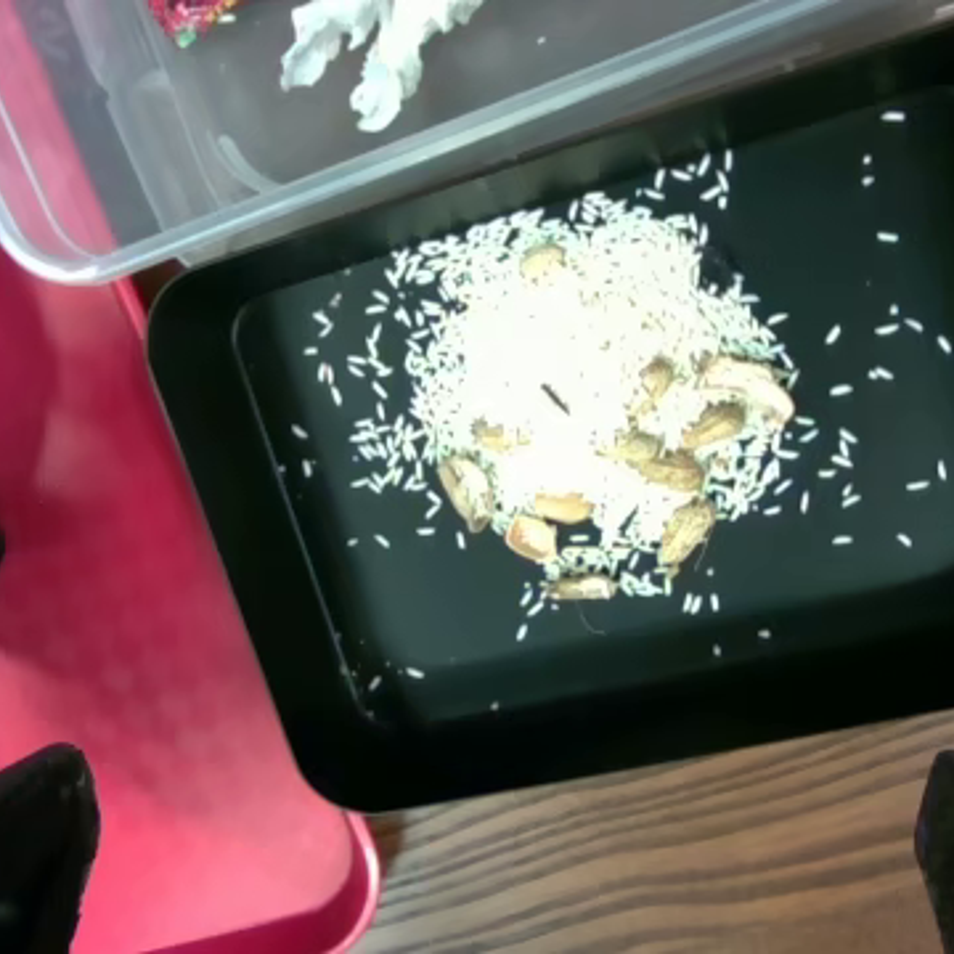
> How far is it from the fingertips to the black tray at (870, 632) (centimetres)? Round it. Number only.
23
> Determine whether the red tray at (109, 666) is within 40 cm of the end-effector fingertips.
yes
